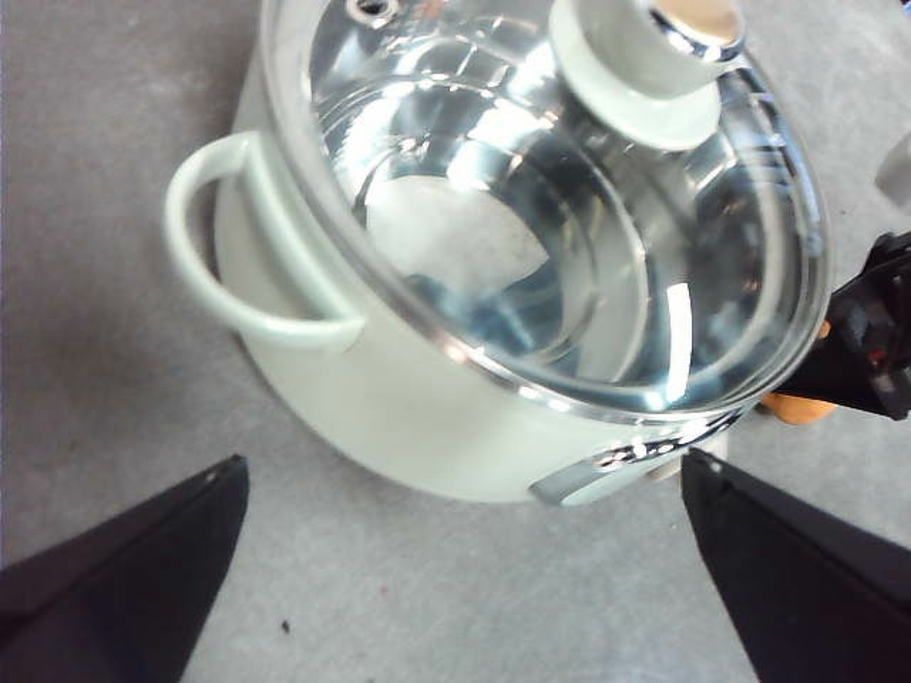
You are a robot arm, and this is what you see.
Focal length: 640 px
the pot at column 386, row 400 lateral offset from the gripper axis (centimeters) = left by 2.7
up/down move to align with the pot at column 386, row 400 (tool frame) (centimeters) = down by 2.5
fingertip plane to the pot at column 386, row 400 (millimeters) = 86
